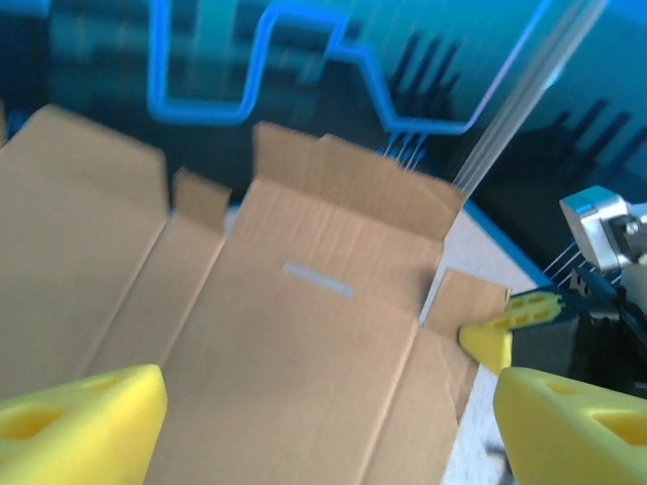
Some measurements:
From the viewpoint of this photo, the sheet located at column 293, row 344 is 28.0cm away.
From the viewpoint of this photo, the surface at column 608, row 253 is 21.3cm away.
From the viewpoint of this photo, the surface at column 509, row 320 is 25.1cm away.
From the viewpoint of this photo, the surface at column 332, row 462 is 25.5cm away.
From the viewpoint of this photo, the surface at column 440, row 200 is 26.1cm away.
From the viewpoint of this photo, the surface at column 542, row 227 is 77.7cm away.
